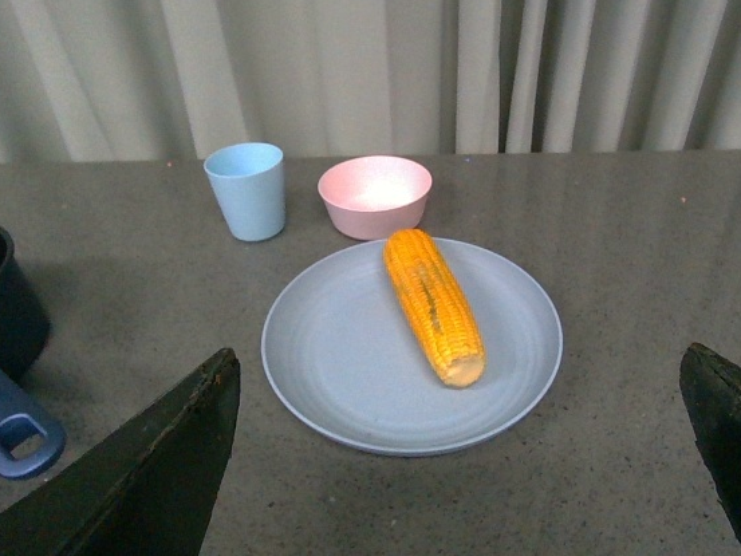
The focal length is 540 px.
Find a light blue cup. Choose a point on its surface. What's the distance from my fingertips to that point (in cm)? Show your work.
Where the fingertips would meet: at (456, 360), depth ~ 10.0 cm
Light blue cup: at (263, 217), depth ~ 53.1 cm
Ahead = object depth - fingertip depth = 53.1 - 10.0 = 43.1 cm
Right of the fingertips ~ -15.8 cm
Down from the fingertips ~ -4.6 cm
Straight-line distance = sqrt(ahead**2 + right**2 + down**2) = sqrt(43.1**2 + (-15.8)**2 + (-4.6)**2) = 46.1 cm
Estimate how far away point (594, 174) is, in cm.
66.1
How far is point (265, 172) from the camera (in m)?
0.50
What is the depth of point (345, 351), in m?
0.41
